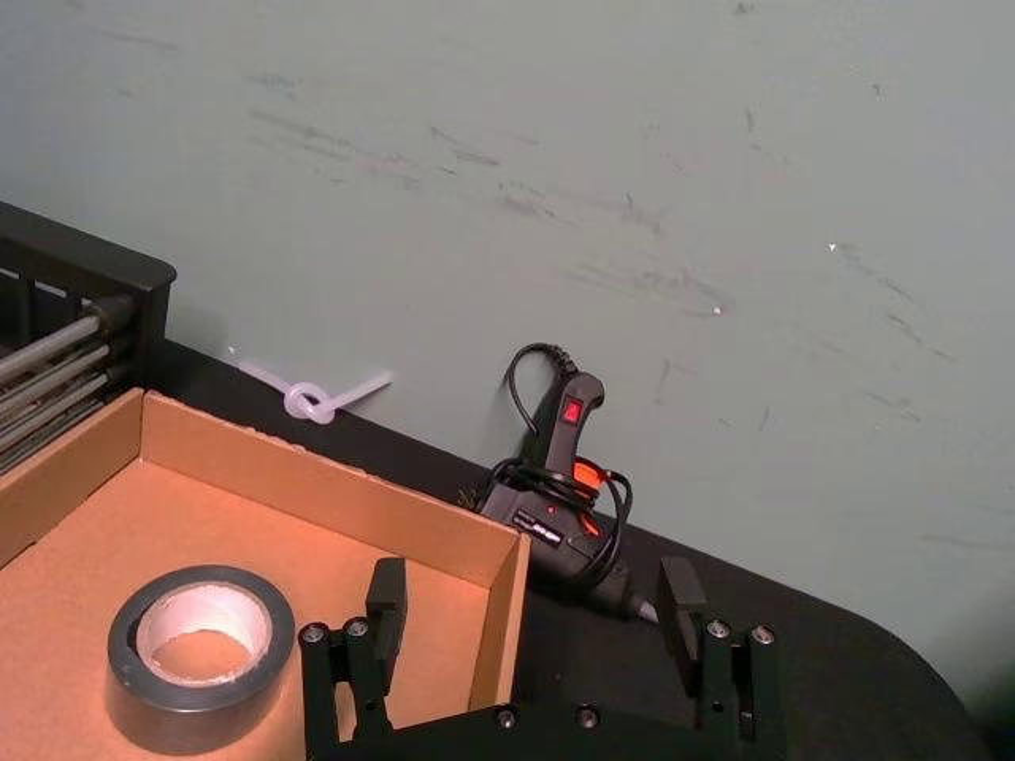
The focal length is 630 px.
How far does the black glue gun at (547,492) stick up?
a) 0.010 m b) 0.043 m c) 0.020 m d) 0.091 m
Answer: d
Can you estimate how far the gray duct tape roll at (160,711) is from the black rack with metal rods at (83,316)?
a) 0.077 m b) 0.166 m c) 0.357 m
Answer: b
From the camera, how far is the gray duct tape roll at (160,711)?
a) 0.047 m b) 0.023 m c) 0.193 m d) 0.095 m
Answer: c
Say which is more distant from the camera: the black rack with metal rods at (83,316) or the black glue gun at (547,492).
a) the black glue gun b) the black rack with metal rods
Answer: a
